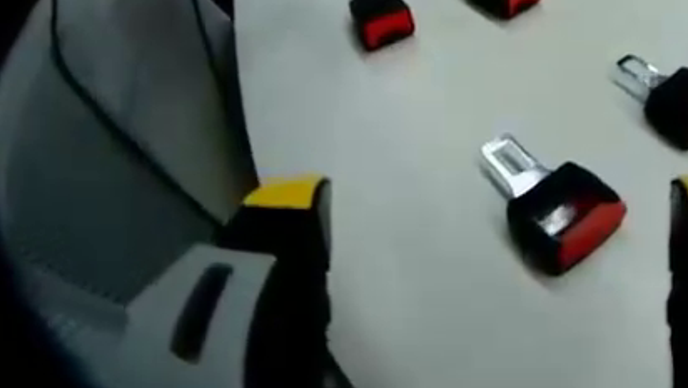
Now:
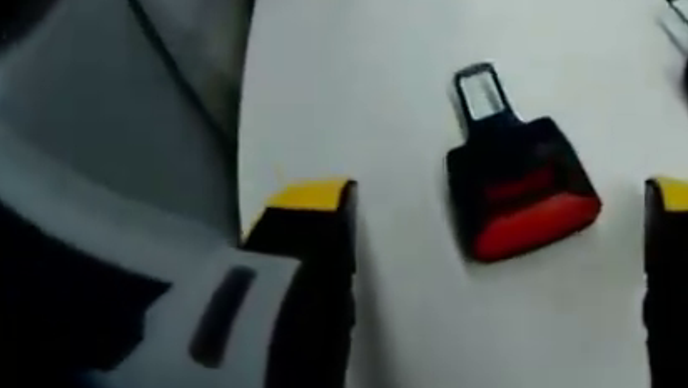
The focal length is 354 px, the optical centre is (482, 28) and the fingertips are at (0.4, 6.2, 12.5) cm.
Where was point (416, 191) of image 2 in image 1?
[479, 240]
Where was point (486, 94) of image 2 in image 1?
[514, 155]
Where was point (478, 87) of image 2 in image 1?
[506, 152]
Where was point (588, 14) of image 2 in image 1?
[560, 85]
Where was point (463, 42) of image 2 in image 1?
[467, 122]
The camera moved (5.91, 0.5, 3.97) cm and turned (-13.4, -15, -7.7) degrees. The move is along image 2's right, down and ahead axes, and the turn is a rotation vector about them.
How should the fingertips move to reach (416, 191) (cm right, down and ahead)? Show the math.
Same point in image 1: (479, 240)
Lens distortion: noticeable, but triangulation still works here
Without the rotation = (479, 240) rotated by (13.4, 15, 7.7) degrees = (548, 147)
Shift in x = 548 − 416 = 132 px
Pixels from centre = 548 − 482 = 66 px
Depth = (focal length × move right − pixels from centre × move ahead) / shift = (354 × 5.91 − 66 × 3.97) / 132 = (2092.14 − 262.02) / 132 = 1830.12 / 132 = 13.9 cm
Right of the camera ≈ -2.9 cm
Down from the camera ≈ 7.0 cm
Offset = (right, down, depth) − fingertips = (-2.9, 7.0, 13.9) − (0.4, 6.2, 12.5) = (-3.3, 0.8, 1.4) cm
Is that point where the fingertips would close? maybe
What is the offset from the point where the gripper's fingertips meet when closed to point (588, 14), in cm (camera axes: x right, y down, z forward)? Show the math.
Same point in image 1: (560, 85)
Lens distortion: small
Without the rotation = (560, 85) rotated by (13.4, 15, 7.7) degrees = (660, 20)
Shift in x = 660 − 588 = 72 px
Pixels from centre = 660 − 482 = 178 px
Depth = (focal length × move right − pixels from centre × move ahead) / shift = (354 × 5.91 − 178 × 3.97) / 72 = (2092.14 − 706.66) / 72 = 1385.48 / 72 = 19.2 cm
Right of the camera ≈ 5.9 cm
Down from the camera ≈ -0.8 cm
Offset = (right, down, depth) − fingertips = (5.9, -0.8, 19.2) − (0.4, 6.2, 12.5) = (5.5, -7.0, 6.7) cm
Is that point where the fingertips would close? no
